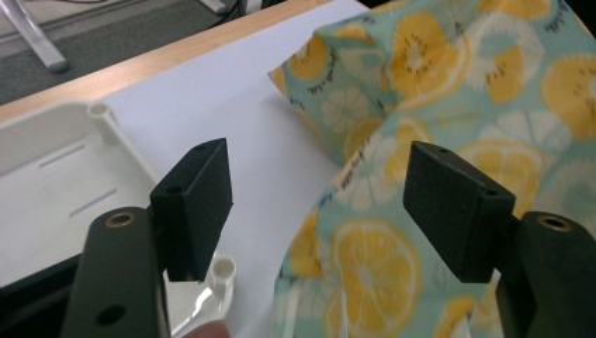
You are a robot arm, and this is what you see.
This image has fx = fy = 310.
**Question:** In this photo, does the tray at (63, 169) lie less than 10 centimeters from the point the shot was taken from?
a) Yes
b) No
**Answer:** b

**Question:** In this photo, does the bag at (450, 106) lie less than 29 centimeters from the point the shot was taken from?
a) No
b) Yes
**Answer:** b

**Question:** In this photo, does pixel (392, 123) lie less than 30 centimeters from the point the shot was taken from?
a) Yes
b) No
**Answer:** a

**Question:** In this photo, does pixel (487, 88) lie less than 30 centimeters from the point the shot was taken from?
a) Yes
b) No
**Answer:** a

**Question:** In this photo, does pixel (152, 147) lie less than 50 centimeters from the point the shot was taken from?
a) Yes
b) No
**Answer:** a

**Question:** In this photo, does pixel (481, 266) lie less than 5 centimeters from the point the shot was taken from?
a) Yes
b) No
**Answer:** b

